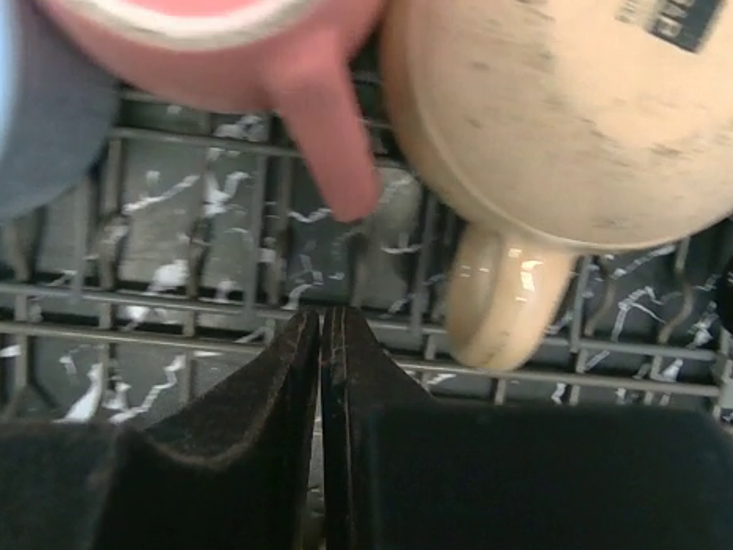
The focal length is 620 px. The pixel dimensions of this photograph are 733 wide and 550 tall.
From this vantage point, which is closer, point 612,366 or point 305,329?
point 305,329

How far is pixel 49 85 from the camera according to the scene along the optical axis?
0.440 feet

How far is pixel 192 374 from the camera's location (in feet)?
0.750

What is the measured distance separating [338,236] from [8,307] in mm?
121

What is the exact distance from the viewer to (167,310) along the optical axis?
0.222 meters

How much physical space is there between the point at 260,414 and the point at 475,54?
7.9 cm

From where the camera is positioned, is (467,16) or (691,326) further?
(691,326)

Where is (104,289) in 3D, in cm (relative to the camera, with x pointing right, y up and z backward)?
(-9.3, -0.5, -21.7)

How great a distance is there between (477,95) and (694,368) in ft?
0.568

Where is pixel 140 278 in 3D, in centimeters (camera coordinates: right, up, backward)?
(-8.0, -0.1, -21.8)

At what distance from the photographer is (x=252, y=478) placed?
66 millimetres

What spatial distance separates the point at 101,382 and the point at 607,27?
202 millimetres

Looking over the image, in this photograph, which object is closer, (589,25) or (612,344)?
(589,25)

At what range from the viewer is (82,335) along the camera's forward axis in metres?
0.219

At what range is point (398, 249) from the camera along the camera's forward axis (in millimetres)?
221

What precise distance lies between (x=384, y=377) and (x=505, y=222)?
0.061 m

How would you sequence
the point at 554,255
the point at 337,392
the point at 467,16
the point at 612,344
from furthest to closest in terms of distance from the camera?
the point at 612,344
the point at 554,255
the point at 467,16
the point at 337,392

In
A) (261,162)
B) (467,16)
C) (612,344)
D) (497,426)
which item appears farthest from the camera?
(612,344)

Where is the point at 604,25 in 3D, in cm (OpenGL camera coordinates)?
(4.3, 4.5, -11.0)

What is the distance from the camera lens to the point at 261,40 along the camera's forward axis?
9.8cm

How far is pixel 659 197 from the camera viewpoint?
0.124m

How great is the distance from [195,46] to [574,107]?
6.9 centimetres

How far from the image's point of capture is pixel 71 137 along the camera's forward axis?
0.527 feet
